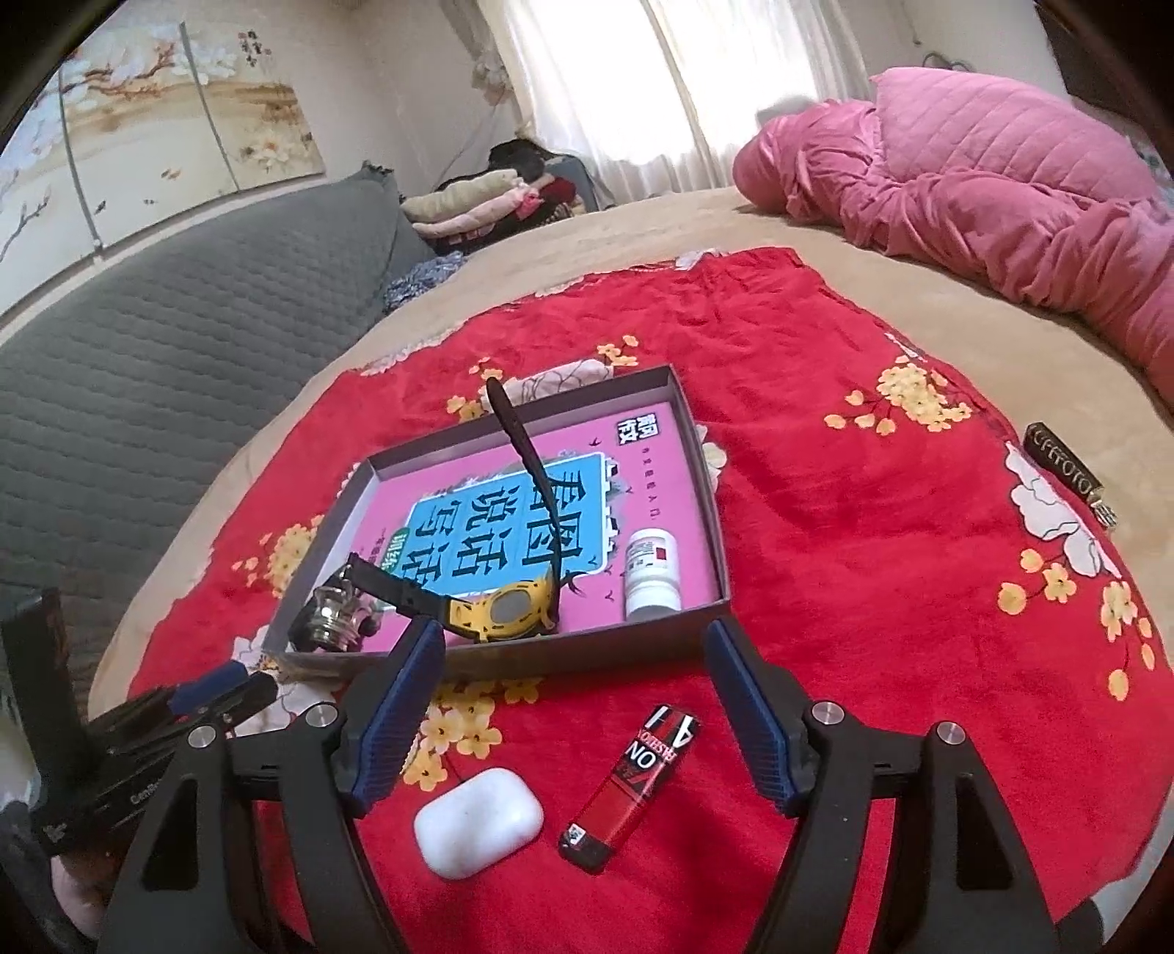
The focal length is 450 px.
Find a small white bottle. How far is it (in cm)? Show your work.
Pixel: (654, 573)
Opposite edges: (623, 576), (678, 572)
Span in the image = √((678 − 623)² + (576 − 572)²) = 55 px
Real span ≈ 2.6 cm
Distance from the camera = focal length × real span ÷ span in the image = 450 × 2.6 ÷ 55 = 21.3 cm
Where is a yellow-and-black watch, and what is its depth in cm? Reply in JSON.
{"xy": [507, 610], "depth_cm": 22.9}
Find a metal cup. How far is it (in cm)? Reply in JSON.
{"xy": [327, 624], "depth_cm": 24.6}
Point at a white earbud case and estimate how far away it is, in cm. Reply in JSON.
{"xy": [478, 823], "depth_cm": 15.3}
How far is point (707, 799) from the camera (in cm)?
14.8
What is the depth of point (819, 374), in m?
0.330
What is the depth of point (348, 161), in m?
1.475
